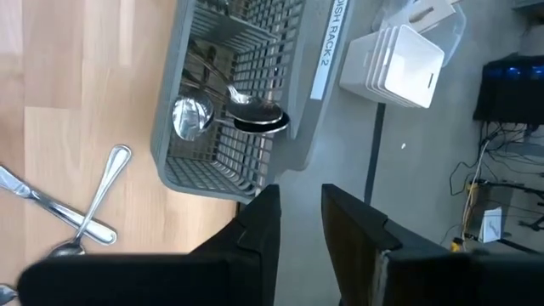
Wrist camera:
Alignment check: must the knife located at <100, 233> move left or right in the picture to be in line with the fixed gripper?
right
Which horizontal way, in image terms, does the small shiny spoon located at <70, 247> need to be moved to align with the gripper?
right
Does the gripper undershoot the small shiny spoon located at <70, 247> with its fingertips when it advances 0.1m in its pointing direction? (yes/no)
yes
